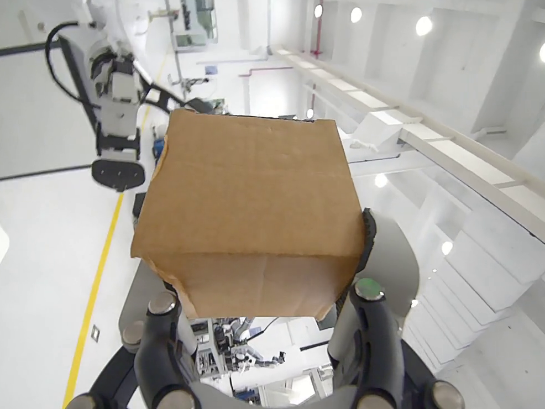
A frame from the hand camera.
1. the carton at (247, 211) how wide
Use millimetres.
Around 78 mm.
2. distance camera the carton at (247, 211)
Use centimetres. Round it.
Around 10 cm.
